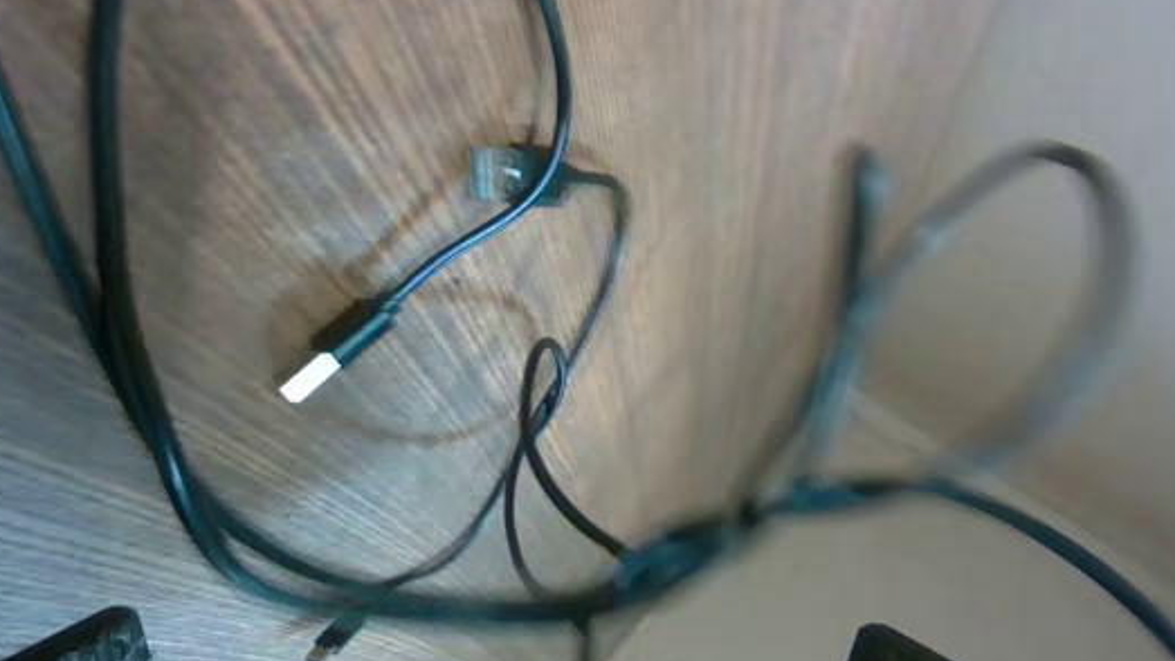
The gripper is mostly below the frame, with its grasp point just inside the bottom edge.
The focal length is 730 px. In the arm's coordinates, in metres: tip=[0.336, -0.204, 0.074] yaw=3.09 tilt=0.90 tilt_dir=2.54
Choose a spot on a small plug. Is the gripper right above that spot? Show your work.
Small plug: pixel (338, 632)
Spot straight below the gripper: (151, 323)
Error right in the image: about 0.010 m
Error up in the image: about -0.168 m
Image right, in the arm's axes = (cos(yaw), sin(yaw)) = (cos(3.09), sin(3.09)) = (-0.999, 0.052)
Image up, in the arm's axes = (-sin(yaw), cos(yaw)) = (-0.052, -0.999)
Move = error right * image right + error up * image up = 0.010 * (-0.999, 0.052) + (-0.168) * (-0.052, -0.999) = (-0.001, 0.168) m
New position = tip + move = (0.336, -0.204) + (-0.001, 0.168) = (0.335, -0.036) m
Distance to move = sqrt((-0.001)^2 + 0.168^2) = 0.168 m
Lined up (within 0.02 m)? 0.168 >= 0.02, so no
